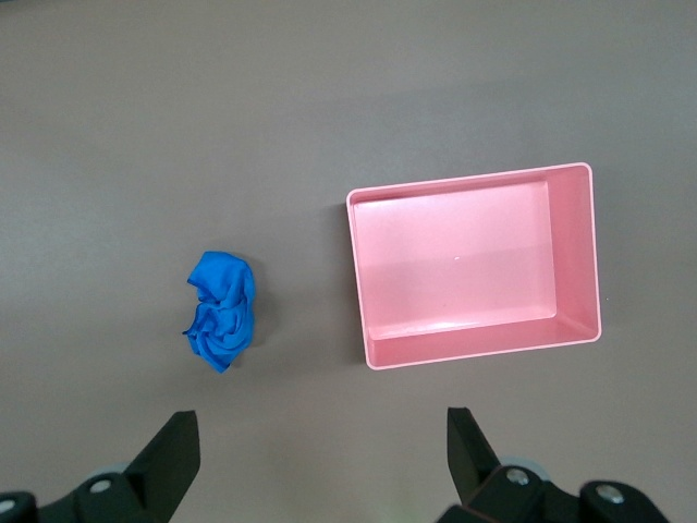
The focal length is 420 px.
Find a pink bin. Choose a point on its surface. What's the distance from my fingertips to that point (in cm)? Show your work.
Where the fingertips would meet: pixel (323, 416), depth ≈ 16.4 cm
Pink bin: pixel (475, 266), depth ≈ 65.3 cm
Ahead = object depth - fingertip depth = 65.3 - 16.4 = 48.9 cm
Right of the fingertips ≈ 20.3 cm
Down from the fingertips ≈ -5.5 cm
Total distance = sqrt(ahead^2 + right^2 + down^2) = sqrt(48.9^2 + 20.3^2 + (-5.5)^2) = 53.2 cm
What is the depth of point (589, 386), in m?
0.68
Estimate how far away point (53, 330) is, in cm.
66.0
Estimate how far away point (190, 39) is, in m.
0.61
